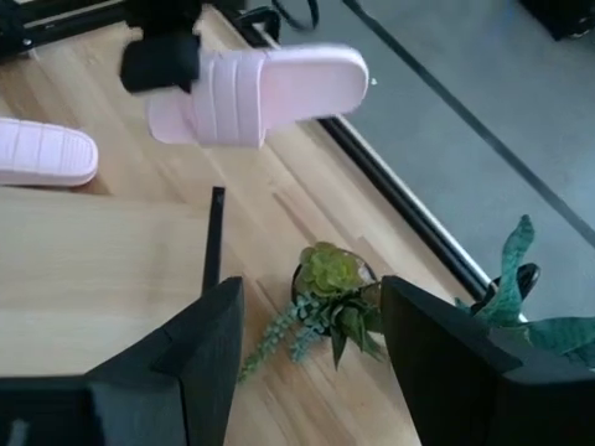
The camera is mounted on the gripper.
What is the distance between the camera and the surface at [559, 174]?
roughly 1983 mm
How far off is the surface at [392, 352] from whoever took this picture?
roughly 97 mm
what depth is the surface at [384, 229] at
roughly 580 mm
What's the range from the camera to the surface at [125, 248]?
roughly 337 mm
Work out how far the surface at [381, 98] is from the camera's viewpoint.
roughly 1978 mm
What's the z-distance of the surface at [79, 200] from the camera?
roughly 347 mm
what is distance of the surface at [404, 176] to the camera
roughly 1780 mm
